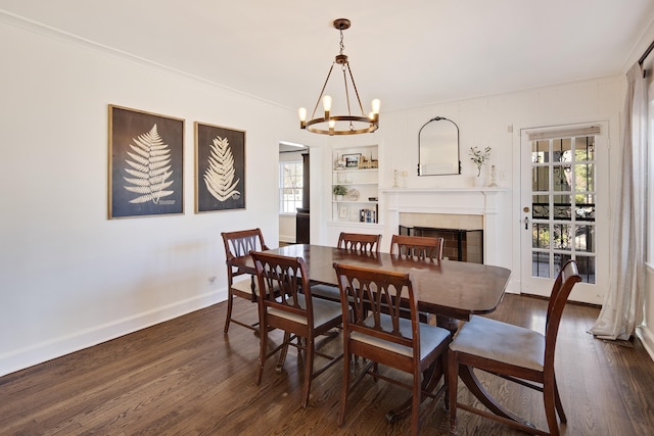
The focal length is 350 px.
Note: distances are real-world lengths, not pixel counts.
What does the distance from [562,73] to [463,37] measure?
1.62 m

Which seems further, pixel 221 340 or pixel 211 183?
pixel 211 183

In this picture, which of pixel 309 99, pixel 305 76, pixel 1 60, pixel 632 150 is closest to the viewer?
pixel 1 60

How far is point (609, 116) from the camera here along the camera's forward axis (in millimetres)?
3805

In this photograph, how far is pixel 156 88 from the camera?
346cm

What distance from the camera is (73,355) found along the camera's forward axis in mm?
2826

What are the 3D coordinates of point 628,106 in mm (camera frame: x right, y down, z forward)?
(2652, -978, 3055)

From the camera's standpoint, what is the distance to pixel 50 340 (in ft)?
9.09

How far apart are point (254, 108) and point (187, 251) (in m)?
2.01

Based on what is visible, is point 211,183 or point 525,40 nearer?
point 525,40

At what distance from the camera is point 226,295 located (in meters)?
4.25

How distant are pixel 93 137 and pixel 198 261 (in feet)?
5.34

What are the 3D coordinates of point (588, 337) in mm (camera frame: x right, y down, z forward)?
(2337, 1070, 3113)

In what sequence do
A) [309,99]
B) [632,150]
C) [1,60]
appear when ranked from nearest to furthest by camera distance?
[1,60], [632,150], [309,99]

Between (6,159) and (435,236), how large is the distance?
4586 mm

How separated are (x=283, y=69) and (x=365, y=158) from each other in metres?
2.45

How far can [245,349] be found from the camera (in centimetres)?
288

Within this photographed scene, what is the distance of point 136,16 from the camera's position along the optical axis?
2.51 m

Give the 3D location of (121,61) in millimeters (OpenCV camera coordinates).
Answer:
(-1871, -1421, 3160)

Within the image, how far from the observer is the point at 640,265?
9.75 feet

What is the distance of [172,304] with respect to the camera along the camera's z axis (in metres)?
3.65

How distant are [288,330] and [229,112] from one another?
291cm

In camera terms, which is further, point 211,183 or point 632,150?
point 211,183
